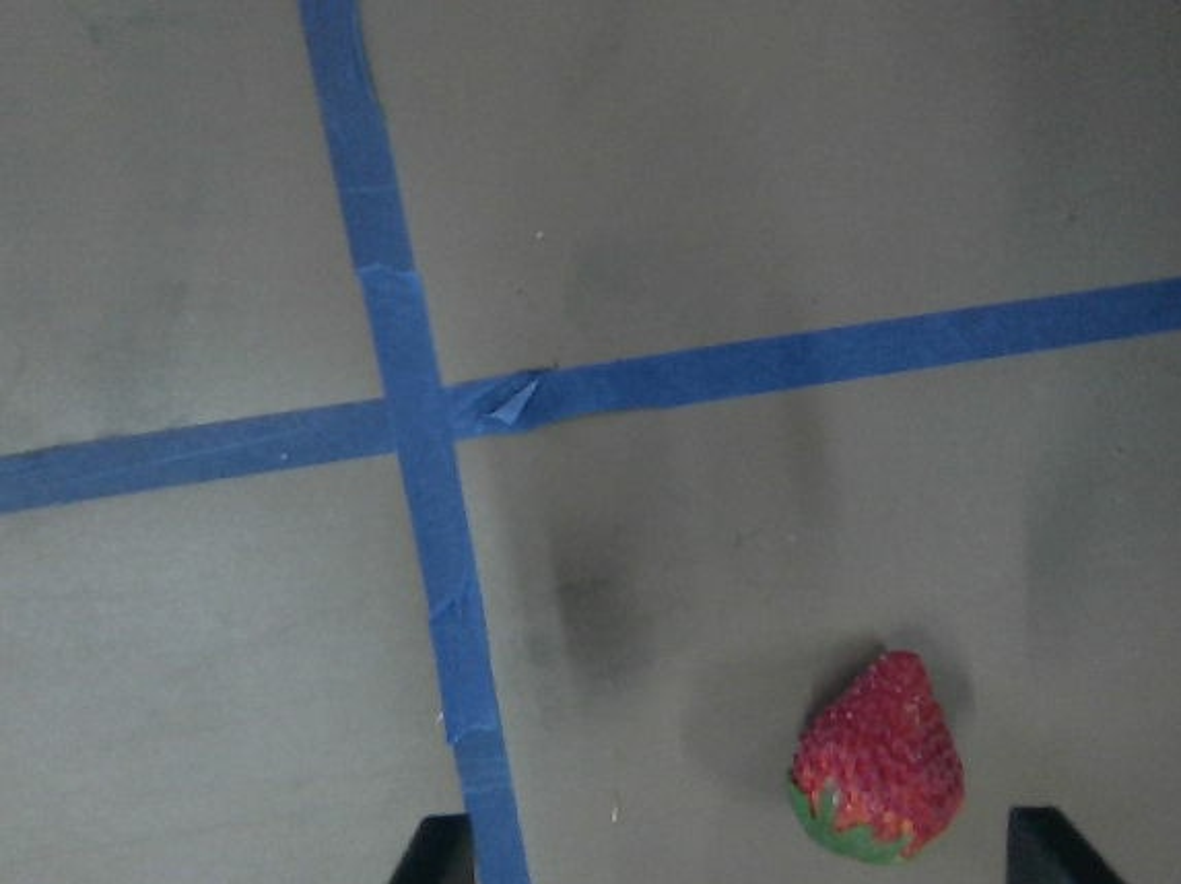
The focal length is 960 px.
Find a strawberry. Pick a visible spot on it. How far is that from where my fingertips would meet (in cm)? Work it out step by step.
Where the fingertips would meet: pixel (735, 841), depth ≈ 16.0 cm
Strawberry: pixel (876, 767), depth ≈ 17.2 cm
Ahead = object depth − fingertip depth = 17.2 − 16.0 = 1.2 cm
Right of the fingertips ≈ 2.6 cm
Down from the fingertips ≈ -0.9 cm
Distance = √(ahead² + right² + down²) = √(1.2² + 2.6² + (-0.9)²) = 3.0 cm
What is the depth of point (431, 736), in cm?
18.5
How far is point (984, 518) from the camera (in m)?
0.19
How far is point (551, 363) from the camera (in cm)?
17.0
